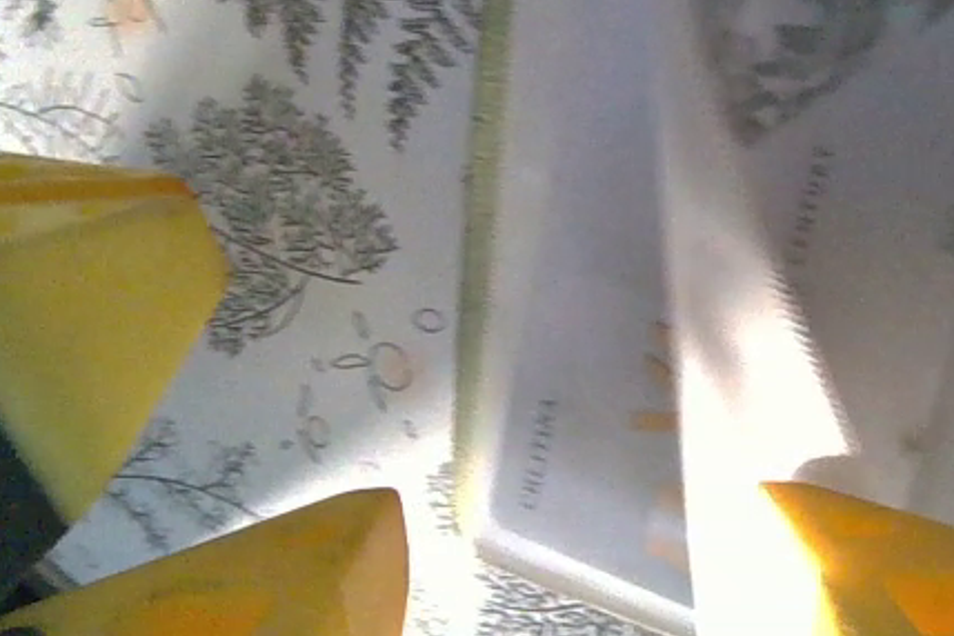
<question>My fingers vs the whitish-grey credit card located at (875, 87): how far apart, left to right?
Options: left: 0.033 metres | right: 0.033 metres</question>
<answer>right: 0.033 metres</answer>
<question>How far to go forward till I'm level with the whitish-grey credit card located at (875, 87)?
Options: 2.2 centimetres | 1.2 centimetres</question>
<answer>2.2 centimetres</answer>
